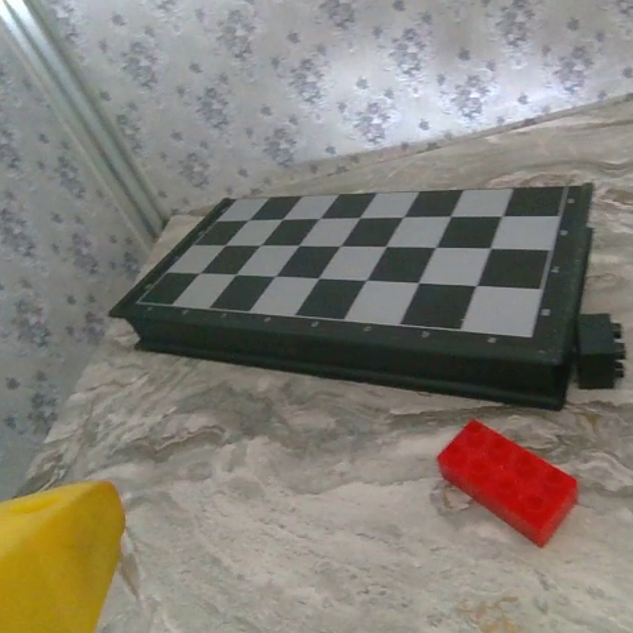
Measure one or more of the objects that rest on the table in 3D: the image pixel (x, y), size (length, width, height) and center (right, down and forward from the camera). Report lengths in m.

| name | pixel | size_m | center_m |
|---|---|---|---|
| black toy brick | [602, 354] | [0.033, 0.024, 0.029] | [0.163, 0.023, 0.282] |

